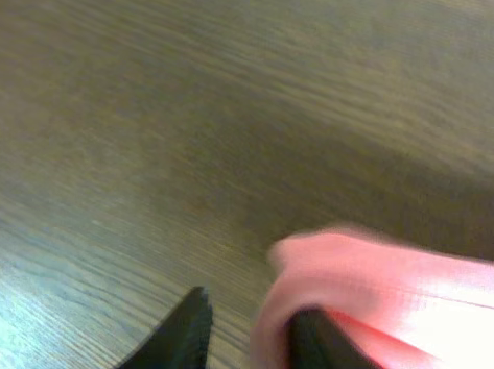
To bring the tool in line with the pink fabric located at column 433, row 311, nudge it right.
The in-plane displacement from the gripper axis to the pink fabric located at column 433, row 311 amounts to 3.5 inches to the right and 2.1 inches down.
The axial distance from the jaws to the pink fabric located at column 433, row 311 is 2.0 inches.
